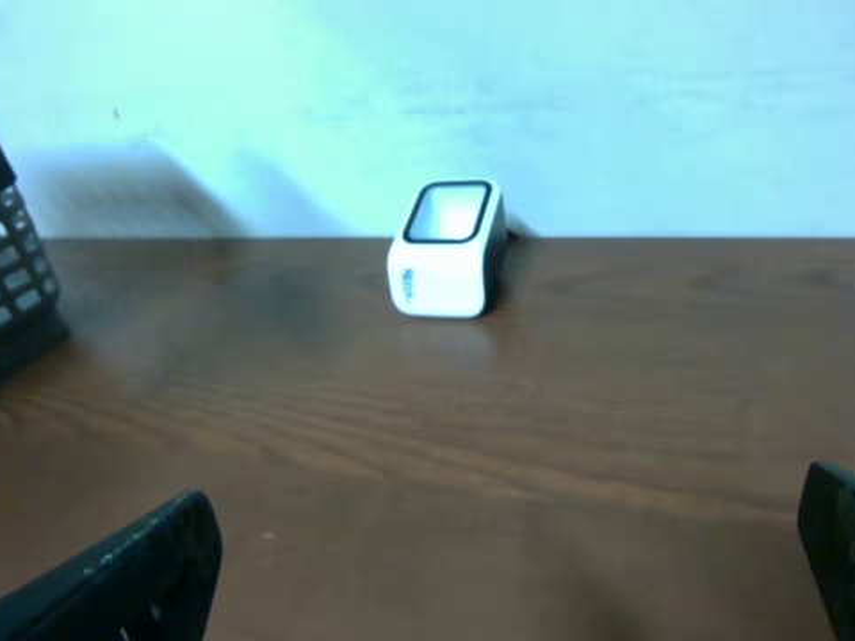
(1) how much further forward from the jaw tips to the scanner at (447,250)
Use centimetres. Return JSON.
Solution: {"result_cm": 39.4}
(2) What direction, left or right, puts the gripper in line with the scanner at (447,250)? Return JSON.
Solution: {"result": "left"}
